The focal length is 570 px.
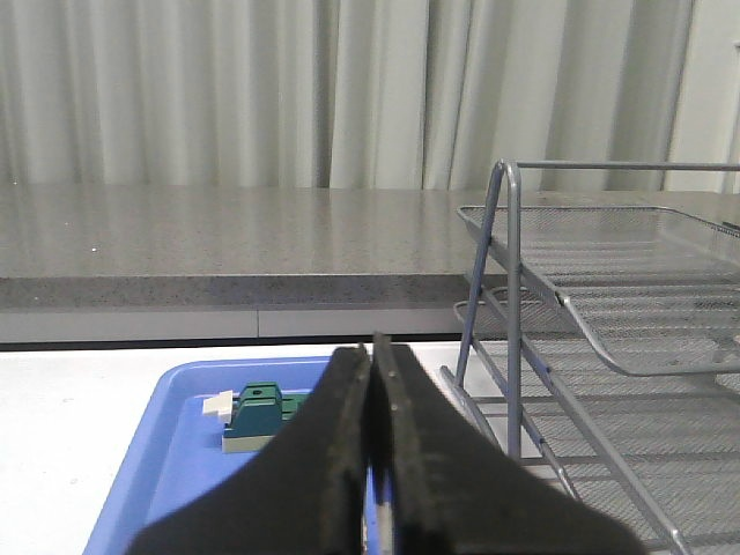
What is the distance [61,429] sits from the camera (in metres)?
0.541

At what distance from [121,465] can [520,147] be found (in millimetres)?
1129

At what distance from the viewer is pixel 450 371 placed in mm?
653

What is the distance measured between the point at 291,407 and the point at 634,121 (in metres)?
1.168

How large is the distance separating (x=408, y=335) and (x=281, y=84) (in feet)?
2.429

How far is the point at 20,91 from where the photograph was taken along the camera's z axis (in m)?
1.180

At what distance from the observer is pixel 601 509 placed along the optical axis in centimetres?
43.6

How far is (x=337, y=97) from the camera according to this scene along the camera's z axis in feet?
4.086

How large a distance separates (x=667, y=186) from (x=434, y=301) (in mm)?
945

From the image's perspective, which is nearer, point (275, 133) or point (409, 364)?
point (409, 364)

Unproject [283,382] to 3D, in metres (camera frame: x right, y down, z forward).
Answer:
(-0.094, 0.140, 0.610)

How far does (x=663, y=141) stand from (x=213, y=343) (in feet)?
3.806

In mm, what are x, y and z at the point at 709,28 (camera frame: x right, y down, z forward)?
(757, -500, 1278)

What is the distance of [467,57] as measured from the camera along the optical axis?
4.112 ft

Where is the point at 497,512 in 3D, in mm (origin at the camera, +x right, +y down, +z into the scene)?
(13, 27, 60)

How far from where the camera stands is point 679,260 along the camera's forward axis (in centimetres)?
60.1

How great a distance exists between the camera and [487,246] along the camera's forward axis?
52.5 centimetres

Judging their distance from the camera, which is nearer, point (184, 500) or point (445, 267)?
point (184, 500)

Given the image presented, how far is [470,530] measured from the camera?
5.6 centimetres

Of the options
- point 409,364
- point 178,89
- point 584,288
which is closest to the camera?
point 409,364

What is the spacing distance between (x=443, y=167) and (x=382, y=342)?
1235 mm

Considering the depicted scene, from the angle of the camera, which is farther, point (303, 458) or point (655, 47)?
point (655, 47)

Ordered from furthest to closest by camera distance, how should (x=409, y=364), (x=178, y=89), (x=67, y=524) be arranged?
1. (x=178, y=89)
2. (x=67, y=524)
3. (x=409, y=364)
